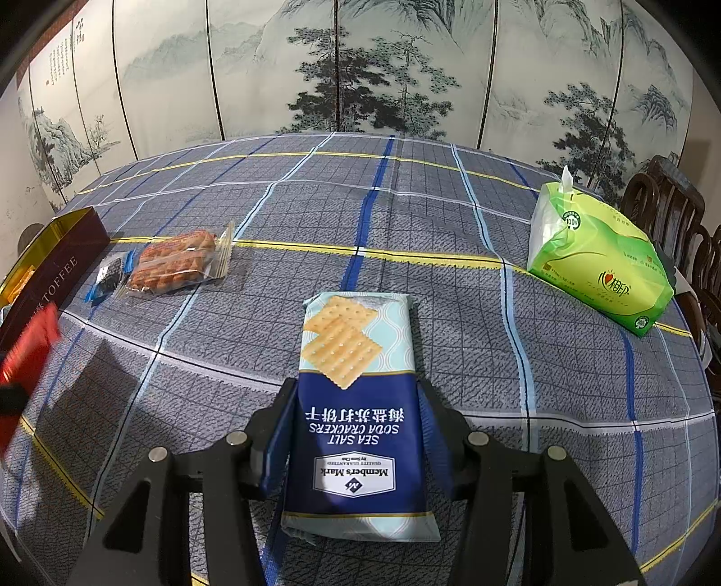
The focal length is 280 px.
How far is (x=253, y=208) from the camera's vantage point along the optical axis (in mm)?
237

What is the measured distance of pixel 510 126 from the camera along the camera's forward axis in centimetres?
68.2

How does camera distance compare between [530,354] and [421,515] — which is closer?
[421,515]

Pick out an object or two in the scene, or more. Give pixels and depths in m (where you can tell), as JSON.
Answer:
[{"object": "blue soda cracker pack", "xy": [358, 405], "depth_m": 0.106}, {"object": "green tissue pack", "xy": [594, 261]}]

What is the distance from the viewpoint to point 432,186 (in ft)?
0.885

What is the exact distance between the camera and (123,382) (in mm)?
121

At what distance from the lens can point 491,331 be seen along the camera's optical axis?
147 mm

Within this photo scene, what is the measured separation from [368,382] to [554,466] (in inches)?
3.12

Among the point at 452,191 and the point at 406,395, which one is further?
the point at 452,191

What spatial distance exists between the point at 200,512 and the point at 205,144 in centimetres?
63.2

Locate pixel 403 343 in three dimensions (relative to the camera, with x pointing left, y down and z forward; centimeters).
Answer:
(-2.2, 1.4, 12.5)

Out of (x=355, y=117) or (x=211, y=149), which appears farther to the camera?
(x=355, y=117)

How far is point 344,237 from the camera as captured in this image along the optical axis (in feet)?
0.663

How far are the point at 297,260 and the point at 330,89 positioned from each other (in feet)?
2.716

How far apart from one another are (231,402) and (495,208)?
0.284m

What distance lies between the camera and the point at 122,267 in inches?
6.58

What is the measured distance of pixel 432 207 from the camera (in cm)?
23.6

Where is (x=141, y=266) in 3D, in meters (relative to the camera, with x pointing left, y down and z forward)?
(0.161, -0.034, 0.161)
